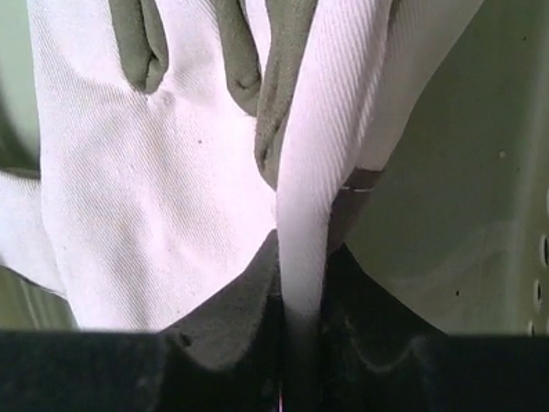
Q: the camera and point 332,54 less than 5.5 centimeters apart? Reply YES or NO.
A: NO
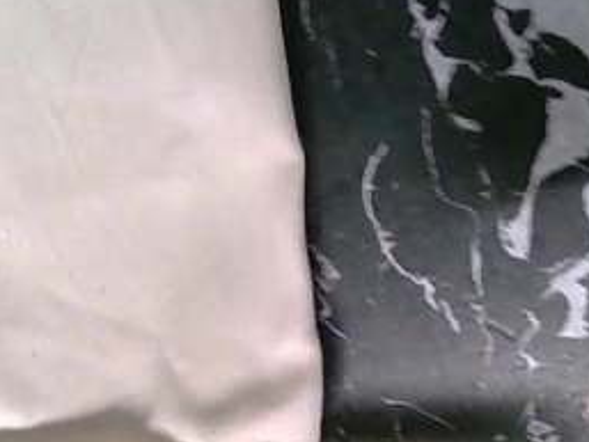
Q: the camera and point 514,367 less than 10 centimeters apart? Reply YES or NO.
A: NO
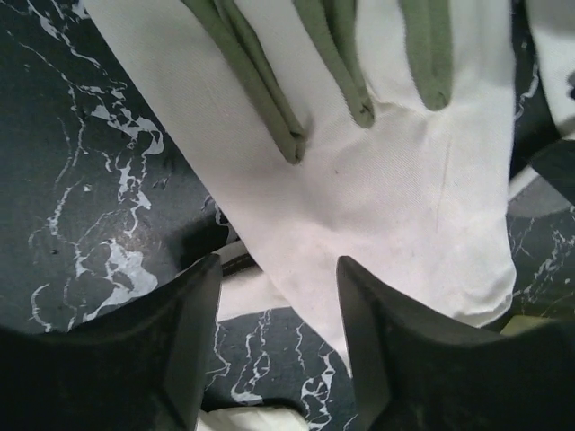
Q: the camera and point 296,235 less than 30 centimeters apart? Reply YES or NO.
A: YES
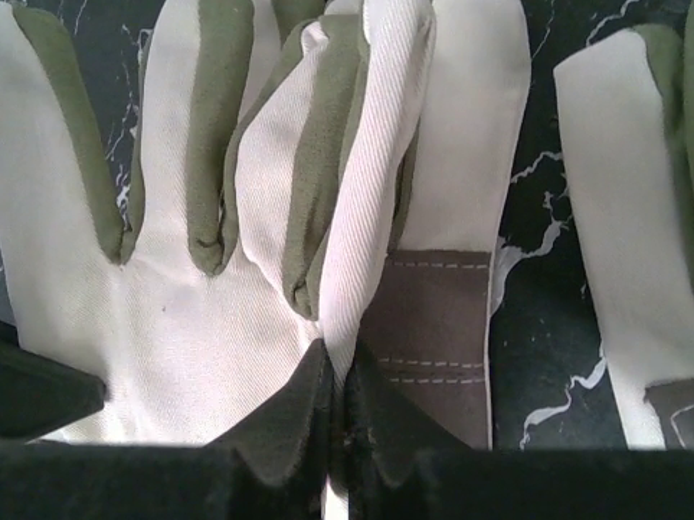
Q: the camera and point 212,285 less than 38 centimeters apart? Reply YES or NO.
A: YES
